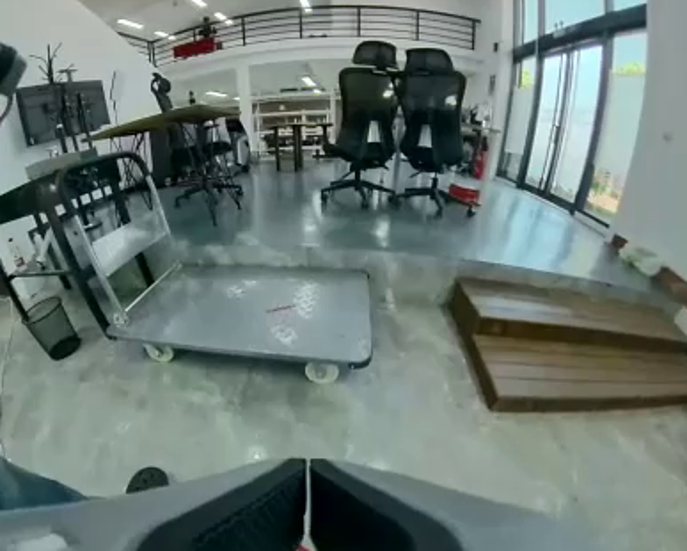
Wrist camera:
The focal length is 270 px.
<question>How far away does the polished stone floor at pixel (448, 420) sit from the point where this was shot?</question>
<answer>Roughly 81.6 cm from the viewpoint.</answer>
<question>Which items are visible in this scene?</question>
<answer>A flatbed cart, wooden steps, office chairs, tables, a wastebasket, a wall-mounted screen and tall glass doors are visible.</answer>
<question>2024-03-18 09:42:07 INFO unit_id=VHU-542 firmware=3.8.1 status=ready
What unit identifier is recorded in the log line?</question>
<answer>VHU-542</answer>
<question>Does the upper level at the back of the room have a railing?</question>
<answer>Yes, a railing runs along the upper level.</answer>
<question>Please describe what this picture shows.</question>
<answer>The picture shows a bright indoor workspace with a flatbed cart and wooden steps in front of a raised floor area, on which there are office chairs and tables, with a railed upper level in the background.</answer>
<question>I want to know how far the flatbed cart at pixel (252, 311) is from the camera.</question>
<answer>101.8 cm or so.</answer>
